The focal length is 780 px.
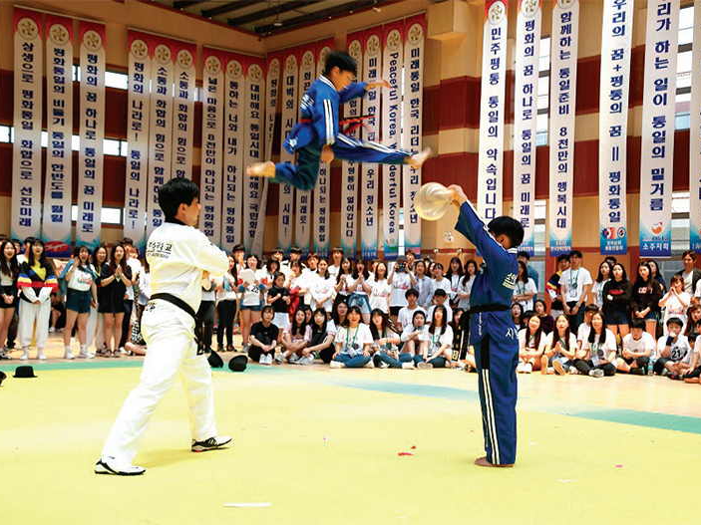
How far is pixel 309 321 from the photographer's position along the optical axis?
13.7 m

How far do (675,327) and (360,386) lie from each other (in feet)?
16.8

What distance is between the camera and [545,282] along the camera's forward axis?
607 inches

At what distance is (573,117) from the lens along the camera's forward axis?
51.7ft

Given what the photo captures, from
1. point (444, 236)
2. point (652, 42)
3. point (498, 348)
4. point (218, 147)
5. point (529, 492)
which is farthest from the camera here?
point (218, 147)

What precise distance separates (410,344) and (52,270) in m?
5.98

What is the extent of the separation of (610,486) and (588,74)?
13860mm

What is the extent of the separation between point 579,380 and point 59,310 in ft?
40.3

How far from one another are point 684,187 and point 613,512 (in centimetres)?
1234

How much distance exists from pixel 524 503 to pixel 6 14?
19.2 meters

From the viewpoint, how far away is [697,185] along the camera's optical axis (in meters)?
13.6

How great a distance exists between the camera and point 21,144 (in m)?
19.2

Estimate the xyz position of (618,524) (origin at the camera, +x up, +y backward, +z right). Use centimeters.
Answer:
(-126, -374, 129)

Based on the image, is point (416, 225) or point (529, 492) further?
point (416, 225)

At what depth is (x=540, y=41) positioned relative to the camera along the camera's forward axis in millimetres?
17346

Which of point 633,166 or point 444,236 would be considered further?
point 444,236

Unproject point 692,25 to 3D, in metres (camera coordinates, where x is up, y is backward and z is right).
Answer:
(4.53, -14.90, 6.53)

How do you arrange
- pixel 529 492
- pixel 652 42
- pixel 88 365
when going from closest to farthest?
pixel 529 492, pixel 88 365, pixel 652 42

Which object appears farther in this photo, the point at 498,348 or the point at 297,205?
the point at 297,205

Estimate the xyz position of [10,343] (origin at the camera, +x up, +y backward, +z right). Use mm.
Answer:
(-1380, -13324, -5812)

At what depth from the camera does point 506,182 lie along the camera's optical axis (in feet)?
58.4

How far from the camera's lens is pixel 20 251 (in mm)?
14012

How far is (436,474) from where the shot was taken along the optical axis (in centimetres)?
481
